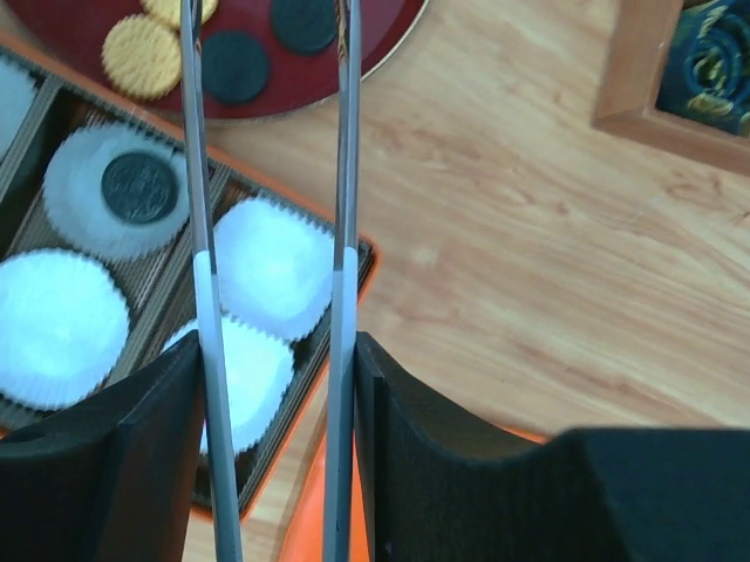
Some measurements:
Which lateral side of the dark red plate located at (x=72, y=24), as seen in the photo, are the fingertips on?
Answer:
Right
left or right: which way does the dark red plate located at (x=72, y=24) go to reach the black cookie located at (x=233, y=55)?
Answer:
Right
